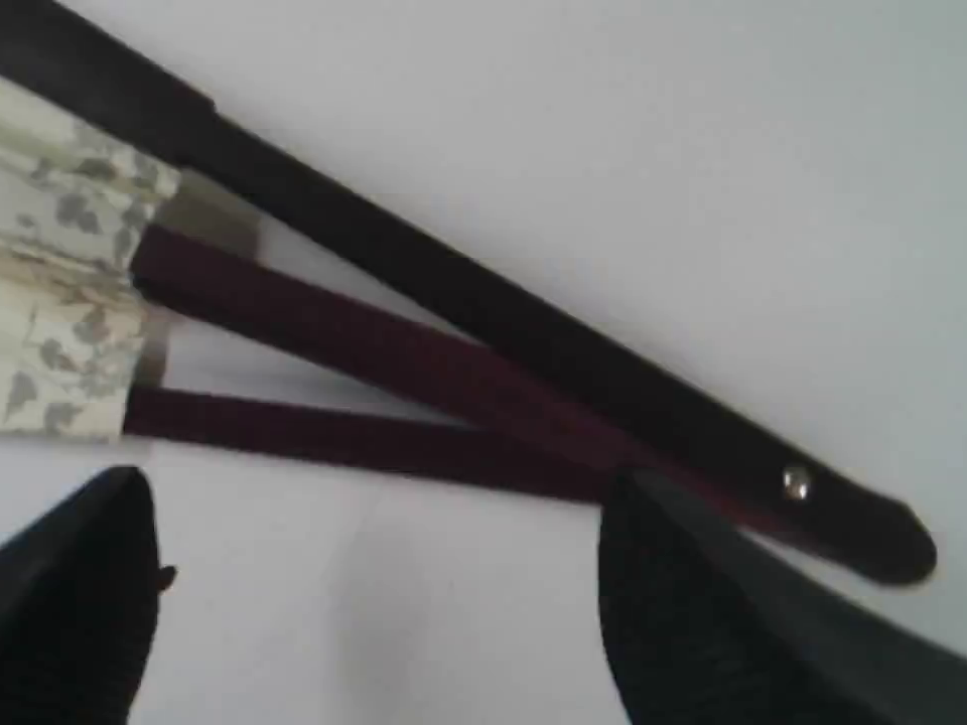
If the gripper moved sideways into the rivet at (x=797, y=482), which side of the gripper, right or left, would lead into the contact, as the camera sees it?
right
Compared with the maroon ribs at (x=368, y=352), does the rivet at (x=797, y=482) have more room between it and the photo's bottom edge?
no
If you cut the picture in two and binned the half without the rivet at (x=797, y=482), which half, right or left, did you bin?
left
